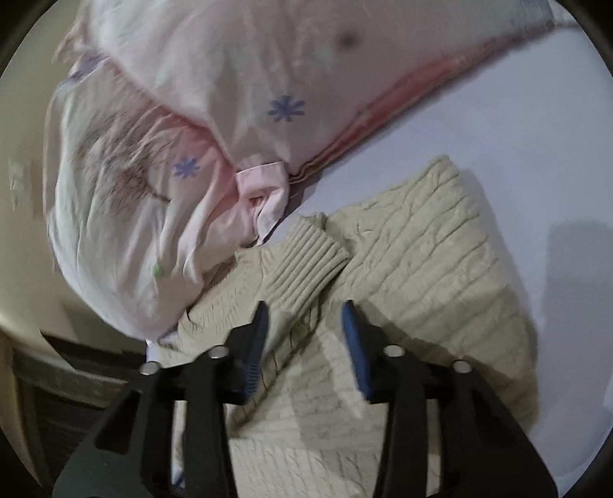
| measured distance point (153,323) to the sweater at (440,276) | 42 cm. |
| more distant of point (212,262) / the sweater at (440,276) | Point (212,262). |
| point (235,240) or point (338,262) farther away | Point (235,240). |
| Euclidean distance point (397,97) to point (338,262) | 15 cm. |
| closer to camera (point (397,97) vs point (153,323)) | Point (397,97). |
